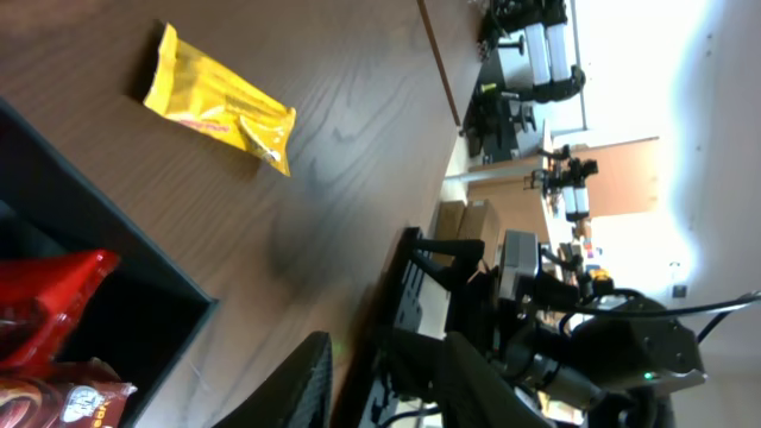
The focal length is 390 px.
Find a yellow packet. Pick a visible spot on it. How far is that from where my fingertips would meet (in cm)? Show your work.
Where the fingertips would meet: at (379, 351), depth ≈ 9.5 cm
Yellow packet: at (202, 96), depth ≈ 25.4 cm
Ahead = object depth − fingertip depth = 25.4 − 9.5 = 15.9 cm
Right of the fingertips ≈ -11.8 cm
Down from the fingertips ≈ -11.1 cm
Straight-line distance = √(ahead² + right² + down²) = √(15.9² + (-11.8)² + (-11.1)²) = 22.7 cm
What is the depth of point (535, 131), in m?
3.616
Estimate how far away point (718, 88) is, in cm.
298.3
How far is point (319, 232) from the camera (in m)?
0.397
